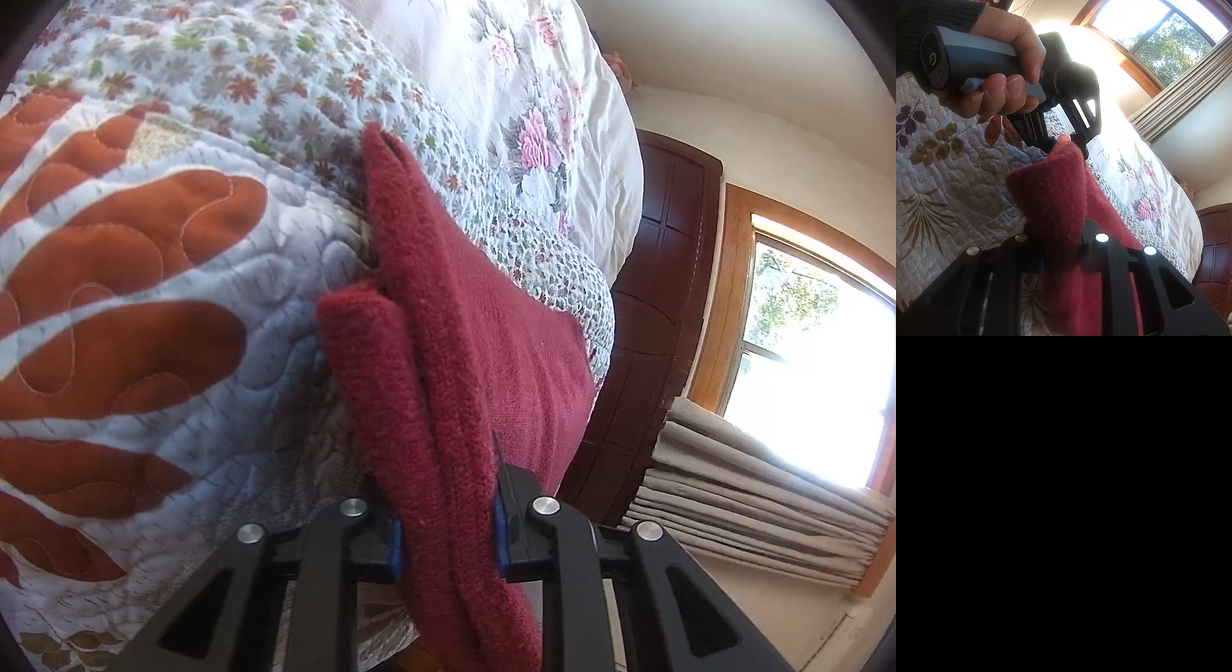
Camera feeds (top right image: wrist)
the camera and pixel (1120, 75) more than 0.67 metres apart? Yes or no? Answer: yes
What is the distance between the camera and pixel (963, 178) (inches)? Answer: Around 6.7 inches.
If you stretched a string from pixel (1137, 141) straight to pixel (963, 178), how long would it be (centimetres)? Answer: About 109.3 centimetres.
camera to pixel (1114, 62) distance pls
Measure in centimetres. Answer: 140.7 centimetres from the camera.
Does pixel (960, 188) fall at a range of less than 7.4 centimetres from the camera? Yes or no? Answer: no
